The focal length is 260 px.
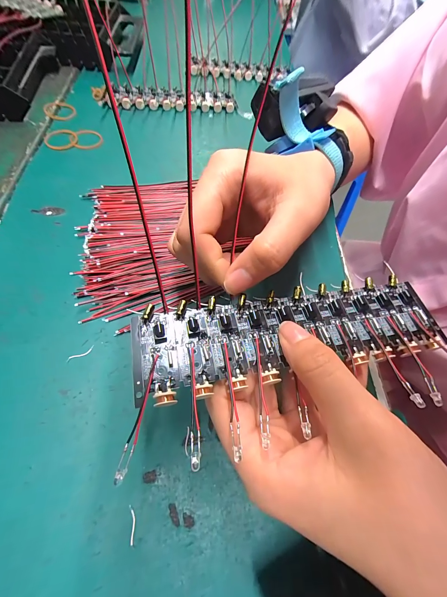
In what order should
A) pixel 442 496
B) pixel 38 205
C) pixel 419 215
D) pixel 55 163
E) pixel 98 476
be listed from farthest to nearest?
pixel 55 163
pixel 38 205
pixel 419 215
pixel 98 476
pixel 442 496

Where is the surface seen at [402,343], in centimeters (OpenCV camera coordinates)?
(9.5, 2.4, 13.9)

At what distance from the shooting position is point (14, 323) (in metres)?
0.180

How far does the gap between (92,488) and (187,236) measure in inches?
5.68

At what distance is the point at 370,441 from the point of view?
0.087 meters

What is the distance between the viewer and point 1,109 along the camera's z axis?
26.9 cm

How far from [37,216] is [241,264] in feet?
0.666

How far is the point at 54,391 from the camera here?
6.33 inches

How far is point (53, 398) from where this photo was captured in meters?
0.159

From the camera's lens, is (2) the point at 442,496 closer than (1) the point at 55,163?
Yes

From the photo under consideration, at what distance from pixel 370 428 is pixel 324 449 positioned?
2.1 centimetres

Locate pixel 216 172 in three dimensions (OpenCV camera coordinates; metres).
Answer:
(-0.003, -0.061, 0.128)

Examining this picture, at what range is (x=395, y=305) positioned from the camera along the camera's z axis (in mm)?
153

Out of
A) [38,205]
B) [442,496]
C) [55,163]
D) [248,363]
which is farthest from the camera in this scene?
[55,163]

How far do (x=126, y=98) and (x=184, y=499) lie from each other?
1.309 feet

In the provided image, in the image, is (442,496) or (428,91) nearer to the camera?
(442,496)

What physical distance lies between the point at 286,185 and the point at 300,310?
0.065 metres

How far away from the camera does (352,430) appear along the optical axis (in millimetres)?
91

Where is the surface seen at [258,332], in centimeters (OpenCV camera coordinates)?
(1.7, 1.7, 13.2)

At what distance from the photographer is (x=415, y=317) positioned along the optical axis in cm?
15.0

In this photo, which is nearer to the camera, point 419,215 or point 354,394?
point 354,394

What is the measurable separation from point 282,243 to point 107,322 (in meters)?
0.133

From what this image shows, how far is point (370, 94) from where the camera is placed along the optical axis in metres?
0.226
